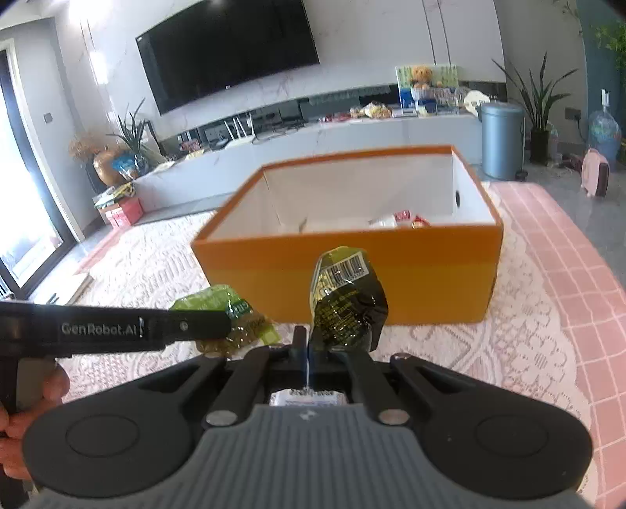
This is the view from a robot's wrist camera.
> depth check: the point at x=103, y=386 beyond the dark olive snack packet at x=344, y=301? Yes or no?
yes
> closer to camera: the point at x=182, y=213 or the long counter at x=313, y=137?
The long counter at x=313, y=137 is closer to the camera.
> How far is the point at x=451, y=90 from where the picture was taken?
I'd estimate 4.5 feet.
